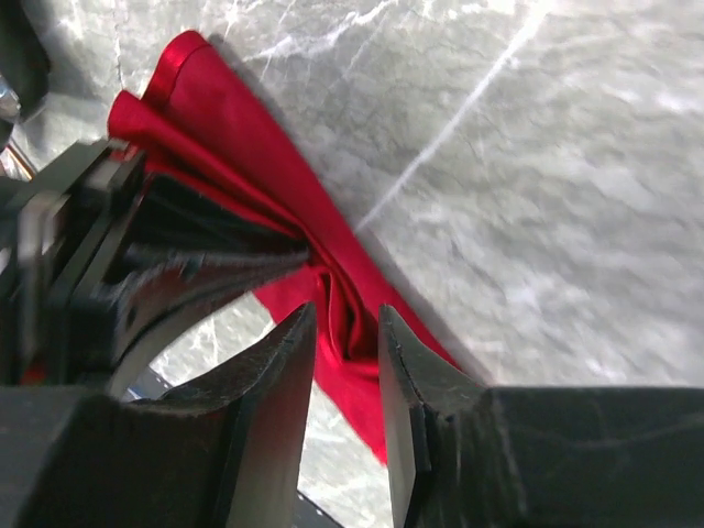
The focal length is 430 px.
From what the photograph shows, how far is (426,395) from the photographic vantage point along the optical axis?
0.244 feet

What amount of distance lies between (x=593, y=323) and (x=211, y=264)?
0.148m

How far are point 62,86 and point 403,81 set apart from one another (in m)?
0.256

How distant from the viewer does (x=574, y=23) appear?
0.127 m

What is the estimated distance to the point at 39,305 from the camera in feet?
0.373

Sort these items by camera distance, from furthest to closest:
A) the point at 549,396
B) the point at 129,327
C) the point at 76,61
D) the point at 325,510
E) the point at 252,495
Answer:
the point at 325,510 → the point at 76,61 → the point at 129,327 → the point at 252,495 → the point at 549,396

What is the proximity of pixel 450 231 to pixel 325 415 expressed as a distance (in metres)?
0.179

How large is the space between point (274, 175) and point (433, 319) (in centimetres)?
10.2

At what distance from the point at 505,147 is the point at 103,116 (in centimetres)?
25.7

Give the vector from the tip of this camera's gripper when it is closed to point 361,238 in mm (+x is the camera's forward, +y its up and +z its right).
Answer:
(60, 30, 6)

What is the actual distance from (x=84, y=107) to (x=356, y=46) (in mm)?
220

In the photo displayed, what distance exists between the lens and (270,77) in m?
0.194

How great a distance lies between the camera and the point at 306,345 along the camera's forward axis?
4.83 inches

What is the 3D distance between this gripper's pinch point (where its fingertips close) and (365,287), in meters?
0.060

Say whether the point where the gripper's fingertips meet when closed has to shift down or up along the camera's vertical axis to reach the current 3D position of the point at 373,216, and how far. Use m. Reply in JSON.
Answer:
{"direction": "up", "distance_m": 0.039}

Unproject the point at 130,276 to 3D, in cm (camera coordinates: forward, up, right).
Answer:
(12.3, -0.4, -6.6)

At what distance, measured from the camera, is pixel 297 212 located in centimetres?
21.2

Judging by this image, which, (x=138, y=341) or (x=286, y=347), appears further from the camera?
(x=138, y=341)

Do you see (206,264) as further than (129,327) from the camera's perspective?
Yes

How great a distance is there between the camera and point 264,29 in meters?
0.185

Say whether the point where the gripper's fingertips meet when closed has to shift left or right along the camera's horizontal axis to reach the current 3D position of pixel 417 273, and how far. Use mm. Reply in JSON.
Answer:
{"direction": "right", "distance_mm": 32}

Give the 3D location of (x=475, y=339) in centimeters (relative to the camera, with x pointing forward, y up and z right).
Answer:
(19.9, -3.6, 5.3)

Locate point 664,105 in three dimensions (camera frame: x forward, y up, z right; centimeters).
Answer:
(12.4, 4.5, 8.9)

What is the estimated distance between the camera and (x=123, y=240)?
139 millimetres

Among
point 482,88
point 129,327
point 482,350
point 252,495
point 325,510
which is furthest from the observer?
point 325,510

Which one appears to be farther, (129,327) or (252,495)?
(129,327)

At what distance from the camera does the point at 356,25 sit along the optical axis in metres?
0.162
